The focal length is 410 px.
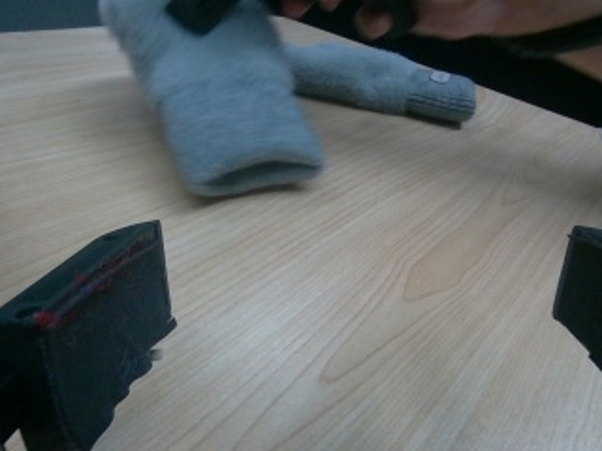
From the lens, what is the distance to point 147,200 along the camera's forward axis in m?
0.229

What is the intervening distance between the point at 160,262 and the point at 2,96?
311 millimetres

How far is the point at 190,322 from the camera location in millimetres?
166

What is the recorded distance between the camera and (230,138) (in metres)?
0.225

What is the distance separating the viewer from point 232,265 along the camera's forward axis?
0.195 meters

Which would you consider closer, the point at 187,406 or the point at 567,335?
the point at 187,406

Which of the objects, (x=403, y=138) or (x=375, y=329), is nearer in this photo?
(x=375, y=329)

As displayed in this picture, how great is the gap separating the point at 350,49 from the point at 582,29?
0.193 m

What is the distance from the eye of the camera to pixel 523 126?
0.385 m

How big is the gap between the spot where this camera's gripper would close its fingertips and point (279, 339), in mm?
68

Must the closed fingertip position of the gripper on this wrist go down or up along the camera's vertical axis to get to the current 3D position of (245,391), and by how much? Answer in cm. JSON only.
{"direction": "down", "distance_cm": 5.1}

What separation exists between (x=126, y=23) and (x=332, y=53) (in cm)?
19.5

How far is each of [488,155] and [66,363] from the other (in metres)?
0.332

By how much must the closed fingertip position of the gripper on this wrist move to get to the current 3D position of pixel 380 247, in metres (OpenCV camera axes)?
(0.027, 0.004, 0.104)

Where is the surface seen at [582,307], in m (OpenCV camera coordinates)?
(0.059, 0.017, 0.082)

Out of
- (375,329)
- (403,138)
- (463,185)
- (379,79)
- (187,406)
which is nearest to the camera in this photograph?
(187,406)

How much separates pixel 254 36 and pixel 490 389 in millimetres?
224

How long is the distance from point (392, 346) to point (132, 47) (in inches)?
8.45

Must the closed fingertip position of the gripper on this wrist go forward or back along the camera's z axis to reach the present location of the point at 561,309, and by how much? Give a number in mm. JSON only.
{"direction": "back", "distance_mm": 25}

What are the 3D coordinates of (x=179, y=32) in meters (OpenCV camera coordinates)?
(-0.069, -0.111, 0.237)

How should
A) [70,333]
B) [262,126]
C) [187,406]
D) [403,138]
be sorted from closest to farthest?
[70,333], [187,406], [262,126], [403,138]

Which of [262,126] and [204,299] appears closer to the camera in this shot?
[204,299]

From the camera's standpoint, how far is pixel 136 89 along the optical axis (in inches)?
13.91

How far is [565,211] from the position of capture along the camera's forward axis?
267 millimetres

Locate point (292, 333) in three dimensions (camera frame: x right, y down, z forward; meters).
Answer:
(-0.003, 0.044, 0.166)

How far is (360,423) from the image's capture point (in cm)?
13.9

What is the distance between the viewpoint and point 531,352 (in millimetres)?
169
